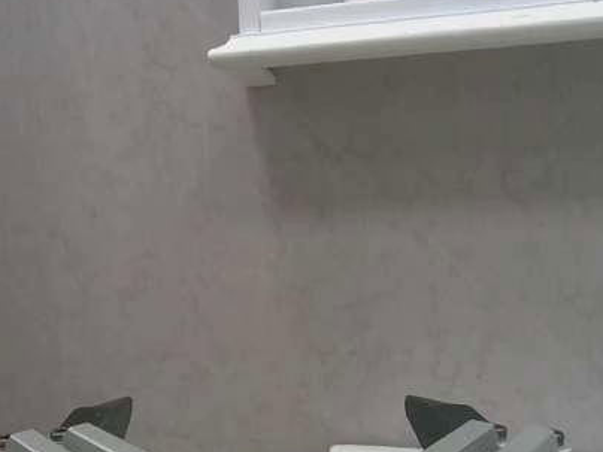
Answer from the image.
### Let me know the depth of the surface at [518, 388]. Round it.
The surface at [518, 388] sits about 57 cm away.

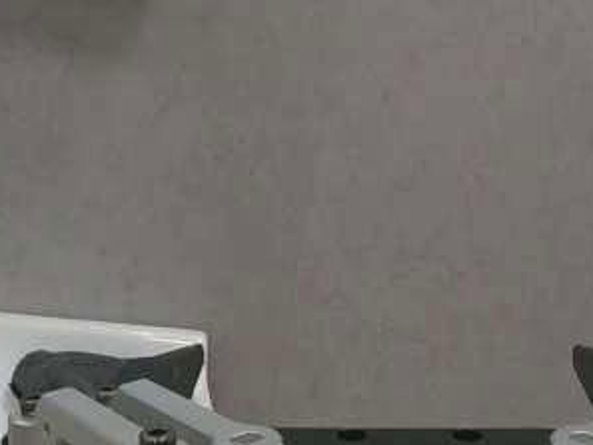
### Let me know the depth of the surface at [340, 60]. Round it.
The surface at [340, 60] sits about 76 cm away.

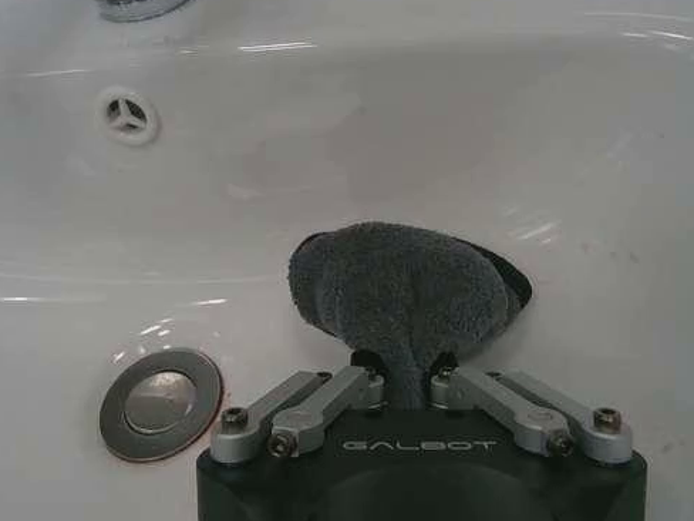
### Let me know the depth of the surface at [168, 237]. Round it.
The surface at [168, 237] sits about 29 cm away.

